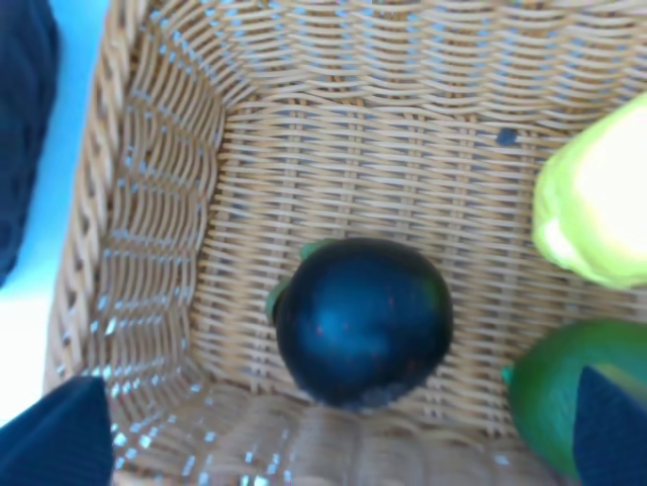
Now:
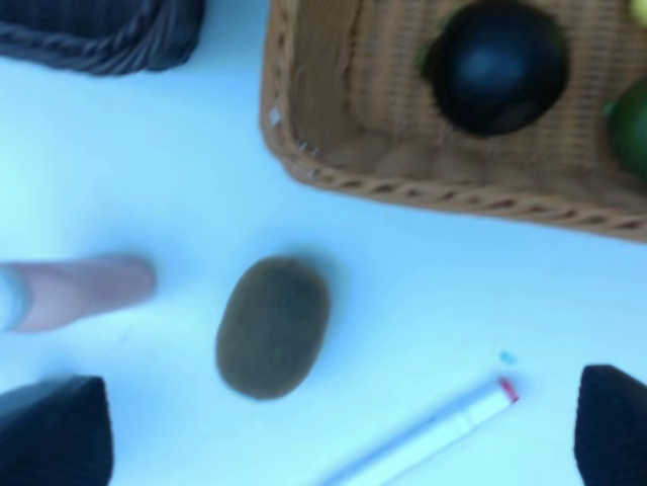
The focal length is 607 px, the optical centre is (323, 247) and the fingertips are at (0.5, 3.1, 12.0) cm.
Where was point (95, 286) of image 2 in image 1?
out of view
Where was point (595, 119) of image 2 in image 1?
[497, 371]
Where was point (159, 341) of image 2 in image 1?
out of view
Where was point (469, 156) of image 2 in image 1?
[341, 422]
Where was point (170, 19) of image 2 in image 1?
out of view
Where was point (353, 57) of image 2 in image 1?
[201, 287]
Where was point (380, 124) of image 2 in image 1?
[234, 371]
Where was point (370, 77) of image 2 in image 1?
[221, 312]
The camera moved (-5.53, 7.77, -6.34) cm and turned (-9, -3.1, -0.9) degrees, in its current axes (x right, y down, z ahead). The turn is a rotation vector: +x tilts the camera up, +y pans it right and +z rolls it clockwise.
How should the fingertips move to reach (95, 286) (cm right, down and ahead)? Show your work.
In image 1: out of view, so can't triangulate
Depth by eye ≈ 28.4 cm
Right of the camera = (x - centre x) · depth / focal length = (95 - 323) · 28.4 / 607 = -10.7 cm
Down from the camera = (y - centre y) · depth / focal length = (286 - 247) · 28.4 / 607 = 1.8 cm
From the fingertips = (right, down, depth) - fingertips = (-10.7, 1.8, 28.4) - (0.5, 3.1, 12.0) = (-11.2, -1.3, 16.4) cm
Between the fingers? no
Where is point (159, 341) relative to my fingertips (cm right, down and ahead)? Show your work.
In image 1: out of view, so can't triangulate
Depth by eye ≈ 35.3 cm
Right of the camera = (x - centre x) · depth / focal length = (159 - 323) · 35.3 / 607 = -9.5 cm
Down from the camera = (y - centre y) · depth / focal length = (341 - 247) · 35.3 / 607 = 5.5 cm
From the fingertips = (right, down, depth) - fingertips = (-9.5, 5.5, 35.3) - (0.5, 3.1, 12.0) = (-10.0, 2.4, 23.3) cm
Between the fingers? no
